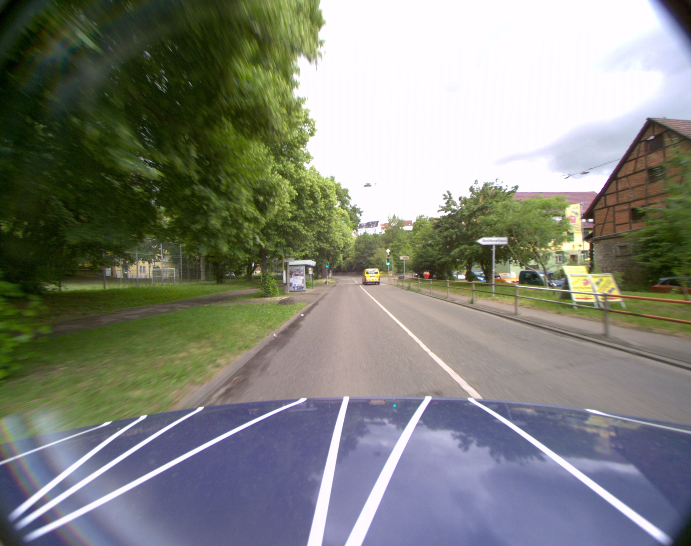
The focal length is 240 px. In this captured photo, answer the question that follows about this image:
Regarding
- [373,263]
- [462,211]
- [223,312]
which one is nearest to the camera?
[223,312]

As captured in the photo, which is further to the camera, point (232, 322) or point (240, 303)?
point (240, 303)

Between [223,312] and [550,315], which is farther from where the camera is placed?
[223,312]

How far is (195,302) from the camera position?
14.3m

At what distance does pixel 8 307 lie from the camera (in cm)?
333

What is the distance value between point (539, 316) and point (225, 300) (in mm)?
15652

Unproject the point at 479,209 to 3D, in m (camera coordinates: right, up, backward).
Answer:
(8.64, 4.32, -15.78)

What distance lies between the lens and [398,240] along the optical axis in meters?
63.1

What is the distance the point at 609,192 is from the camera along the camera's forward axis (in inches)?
748

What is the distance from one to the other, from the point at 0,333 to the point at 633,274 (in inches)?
1158

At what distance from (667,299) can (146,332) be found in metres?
17.4

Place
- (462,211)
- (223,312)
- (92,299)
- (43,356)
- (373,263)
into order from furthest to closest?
(373,263), (462,211), (92,299), (223,312), (43,356)

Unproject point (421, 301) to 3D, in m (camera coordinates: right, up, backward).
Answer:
(3.77, -1.30, -12.34)

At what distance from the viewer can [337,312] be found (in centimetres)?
1029

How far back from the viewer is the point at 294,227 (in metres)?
13.7

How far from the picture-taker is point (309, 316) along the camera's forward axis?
32.1 ft

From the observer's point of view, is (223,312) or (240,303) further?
(240,303)

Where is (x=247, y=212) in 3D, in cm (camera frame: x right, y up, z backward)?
(-203, 129, -494)

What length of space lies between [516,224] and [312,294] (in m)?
13.6

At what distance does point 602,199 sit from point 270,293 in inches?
1050

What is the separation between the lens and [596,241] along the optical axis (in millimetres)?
20002

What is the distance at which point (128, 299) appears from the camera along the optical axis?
13097mm

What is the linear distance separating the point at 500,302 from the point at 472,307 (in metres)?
1.66
